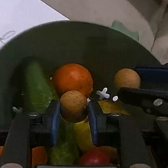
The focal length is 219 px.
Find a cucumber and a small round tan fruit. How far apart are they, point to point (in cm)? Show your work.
Cucumber: pixel (36, 86), depth ≈ 19.2 cm
Small round tan fruit: pixel (73, 105), depth ≈ 19.5 cm
Offset in the image plane ≈ 3.8 cm
Depth offset = 19.5 − 19.2 = 0.3 cm
Total distance = √(offset in the image plane² + depth offset²) = √(3.8² + 0.3²) = 3.8 cm
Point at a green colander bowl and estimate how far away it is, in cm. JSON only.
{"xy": [75, 39], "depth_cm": 22.5}
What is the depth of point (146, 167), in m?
0.061
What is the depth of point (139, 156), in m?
0.067
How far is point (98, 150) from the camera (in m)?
0.176
